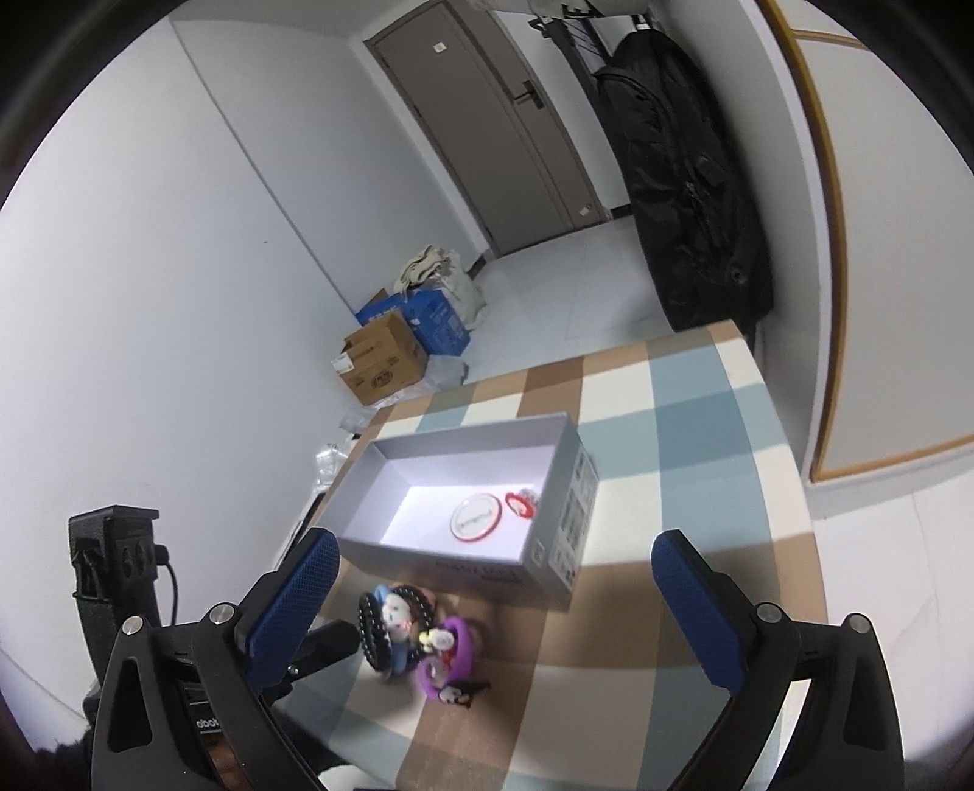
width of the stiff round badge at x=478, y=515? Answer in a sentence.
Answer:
The width of the stiff round badge at x=478, y=515 is 42 mm.
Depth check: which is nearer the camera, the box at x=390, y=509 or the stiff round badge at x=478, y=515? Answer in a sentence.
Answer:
Of the box at x=390, y=509 and the stiff round badge at x=478, y=515, the shallower in depth is the stiff round badge.
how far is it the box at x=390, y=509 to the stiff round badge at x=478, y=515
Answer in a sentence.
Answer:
The direct distance between the box at x=390, y=509 and the stiff round badge at x=478, y=515 works out to 92 mm.
